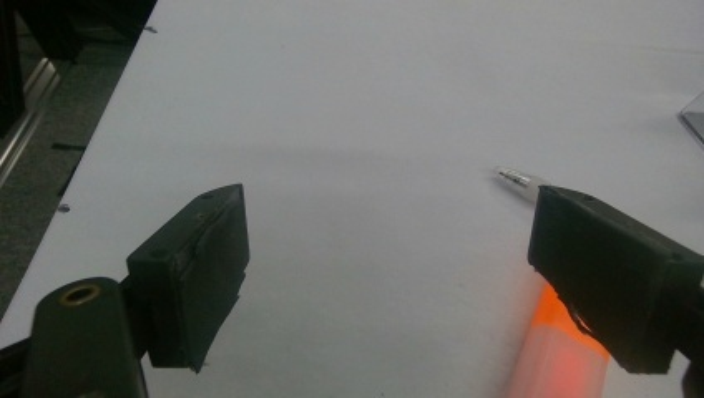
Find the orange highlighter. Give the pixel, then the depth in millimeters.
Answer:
(555,352), 117 millimeters

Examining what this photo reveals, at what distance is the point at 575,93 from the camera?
230 mm

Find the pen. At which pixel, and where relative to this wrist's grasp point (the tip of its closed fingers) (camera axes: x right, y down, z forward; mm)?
(520, 178), offset (75, -13, 69)

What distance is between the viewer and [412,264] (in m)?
0.15

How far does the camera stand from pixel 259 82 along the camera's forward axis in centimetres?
19.7

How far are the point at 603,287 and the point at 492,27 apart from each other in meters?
0.24

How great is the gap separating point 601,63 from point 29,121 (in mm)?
1278

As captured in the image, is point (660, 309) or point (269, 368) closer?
point (660, 309)

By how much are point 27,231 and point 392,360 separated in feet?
3.36

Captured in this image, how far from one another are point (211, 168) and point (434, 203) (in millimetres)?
102

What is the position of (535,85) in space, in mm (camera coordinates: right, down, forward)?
(117, -73, 228)

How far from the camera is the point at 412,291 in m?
0.14

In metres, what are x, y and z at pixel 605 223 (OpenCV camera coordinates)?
(0.054, 0.005, 0.077)

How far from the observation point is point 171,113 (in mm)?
176

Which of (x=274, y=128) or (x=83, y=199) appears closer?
(x=83, y=199)

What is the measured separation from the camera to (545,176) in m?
0.18

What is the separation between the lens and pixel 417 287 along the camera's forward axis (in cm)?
14.1

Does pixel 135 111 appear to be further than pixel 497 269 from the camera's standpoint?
Yes

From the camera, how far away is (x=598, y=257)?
7.8 centimetres
